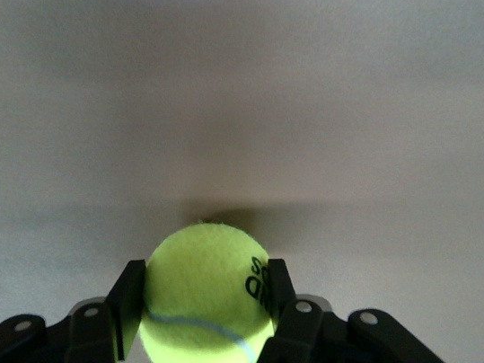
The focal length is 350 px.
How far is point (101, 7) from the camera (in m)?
0.133
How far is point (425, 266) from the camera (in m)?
0.189
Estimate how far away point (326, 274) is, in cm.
19.3
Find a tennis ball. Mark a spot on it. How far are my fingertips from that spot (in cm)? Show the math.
Where the fingertips would meet: pixel (206, 275), depth ≈ 16.4 cm
Tennis ball: pixel (206, 295), depth ≈ 12.7 cm
Forward = object depth − fingertip depth = 12.7 − 16.4 = -3.7 cm
Right of the fingertips ≈ 0.2 cm
Down from the fingertips ≈ -0.6 cm
Straight-line distance = √(forward² + right² + down²) = √((-3.7)² + 0.2² + (-0.6)²) = 3.8 cm
